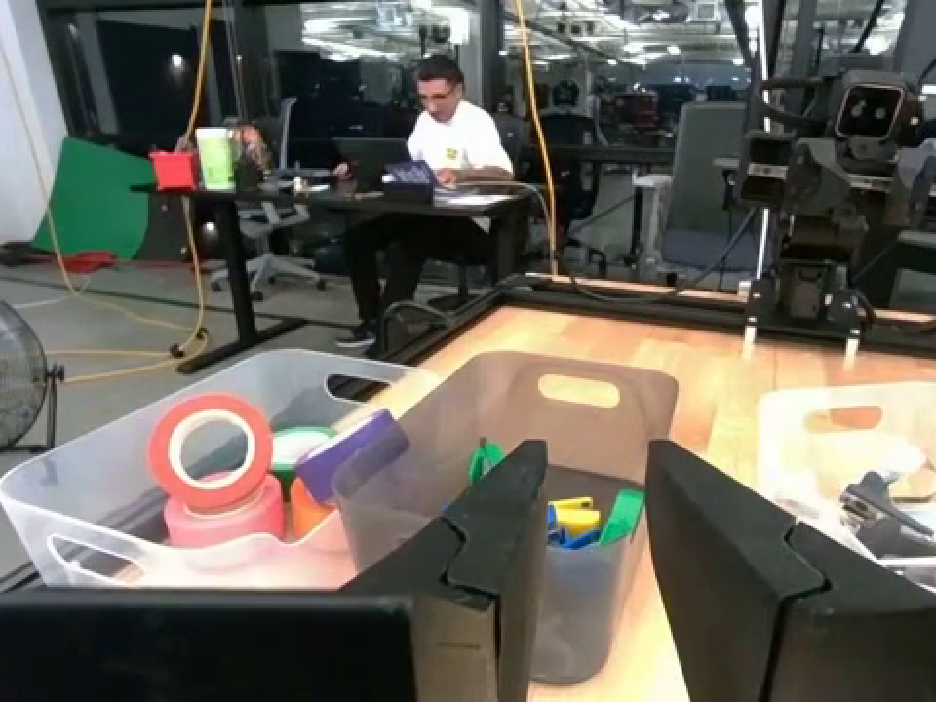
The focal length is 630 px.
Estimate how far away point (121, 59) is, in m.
4.081
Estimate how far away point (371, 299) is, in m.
2.981
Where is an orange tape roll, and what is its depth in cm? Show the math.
Position in the image: (203, 410)
Opposite edges: (210, 394), (210, 509)
Apparent size = 509 - 394 = 115 px
True size ≈ 6.5 cm
Depth = focal length × true size / apparent size = 630 × 6.5 / 115 = 35.6 cm
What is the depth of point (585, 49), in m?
3.504
